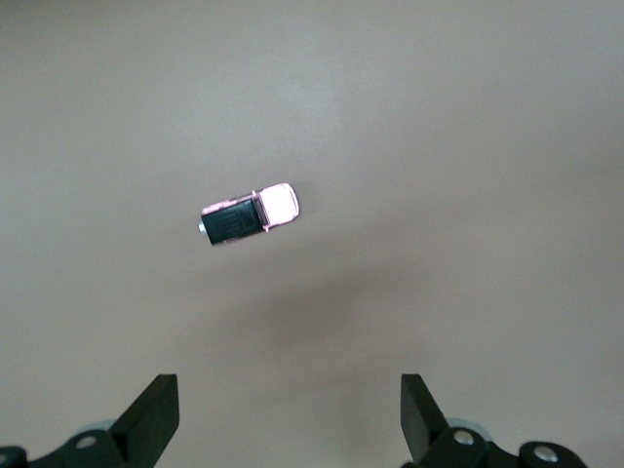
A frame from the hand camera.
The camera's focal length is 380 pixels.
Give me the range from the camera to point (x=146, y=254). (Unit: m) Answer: 0.54 m
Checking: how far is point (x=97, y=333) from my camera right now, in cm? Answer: 55 cm
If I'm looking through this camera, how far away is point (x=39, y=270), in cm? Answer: 53 cm
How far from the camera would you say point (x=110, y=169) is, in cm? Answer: 51 cm
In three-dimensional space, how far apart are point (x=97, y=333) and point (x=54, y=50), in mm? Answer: 389 mm
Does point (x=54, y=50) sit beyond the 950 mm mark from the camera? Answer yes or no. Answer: No
